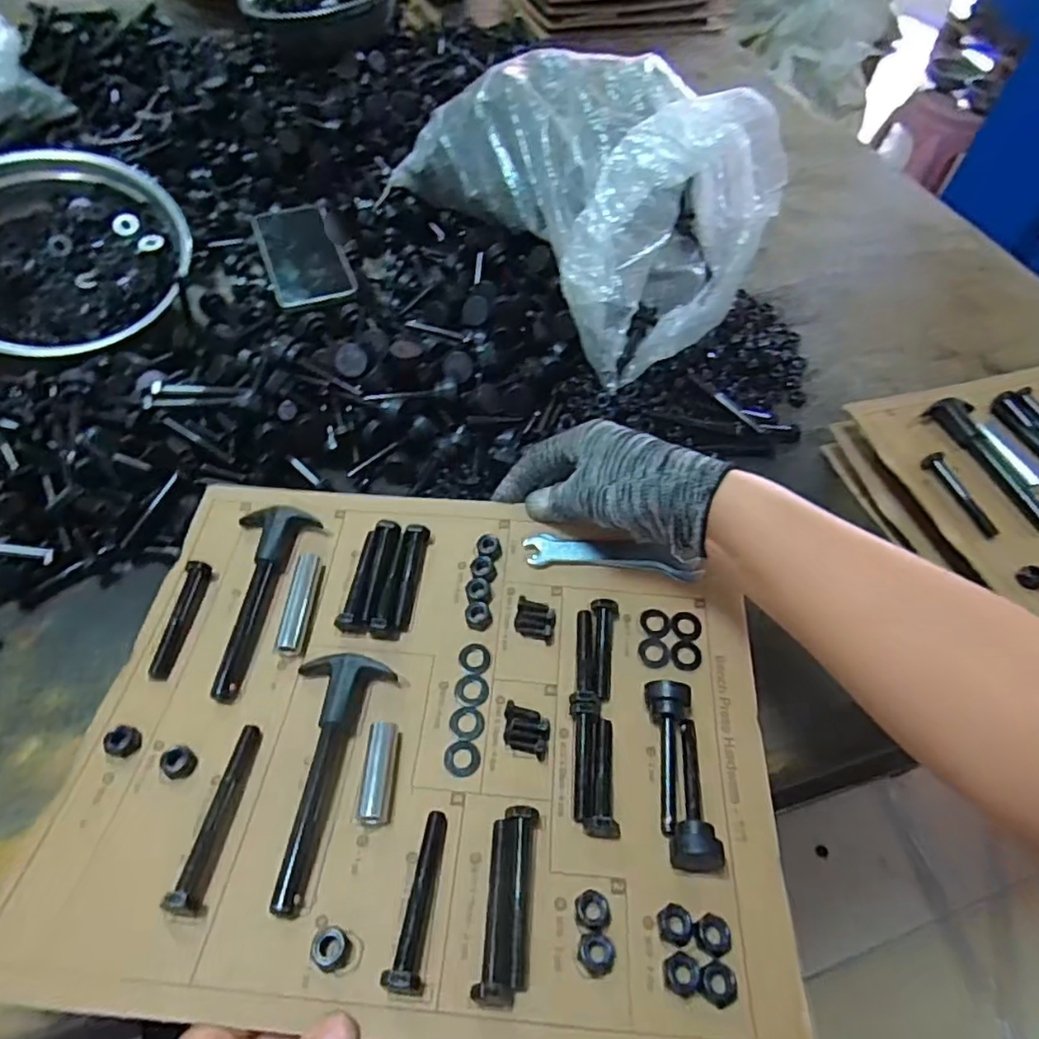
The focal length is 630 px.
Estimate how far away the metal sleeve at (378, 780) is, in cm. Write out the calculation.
Edges: (385, 721), (372, 826)
Real size across the view ~ 5.7 cm
Size in the image = sqrt((385 - 372)**2 + (826 - 721)**2) = 106 px
Depth = focal length * real size / size in the image = 630 * 5.7 / 106 = 33.9 cm
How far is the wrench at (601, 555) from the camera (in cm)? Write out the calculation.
Edges: (526, 552), (699, 568)
Real size across the view ~ 11.7 cm
Size in the image = sqrt((699 - 526)**2 + (568 - 552)**2) = 174 px
Depth = focal length * real size / size in the image = 630 * 11.7 / 174 = 42.4 cm
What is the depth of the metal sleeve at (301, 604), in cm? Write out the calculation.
Edges: (312, 553), (287, 656)
Real size across the view ~ 6.8 cm
Size in the image = sqrt((312 - 287)**2 + (656 - 553)**2) = 106 px
Depth = focal length * real size / size in the image = 630 * 6.8 / 106 = 40.4 cm
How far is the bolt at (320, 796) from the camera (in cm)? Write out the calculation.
Edges: (376, 660), (270, 912)
Real size across the view ~ 14.6 cm
Size in the image = sqrt((376 - 270)**2 + (912 - 660)**2) = 273 px
Depth = focal length * real size / size in the image = 630 * 14.6 / 273 = 33.7 cm
